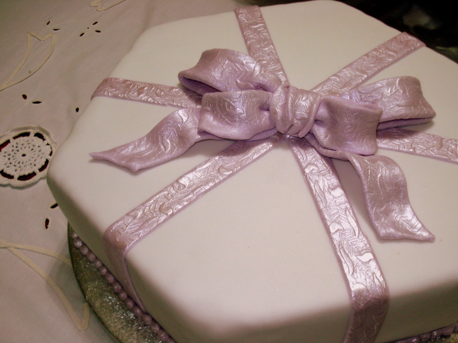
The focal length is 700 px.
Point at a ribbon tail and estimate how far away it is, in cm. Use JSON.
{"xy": [159, 142], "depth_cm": 42.8}
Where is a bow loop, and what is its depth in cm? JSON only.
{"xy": [227, 73], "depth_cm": 44.6}
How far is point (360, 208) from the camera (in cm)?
40.8
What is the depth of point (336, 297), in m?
0.38
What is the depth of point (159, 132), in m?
0.43
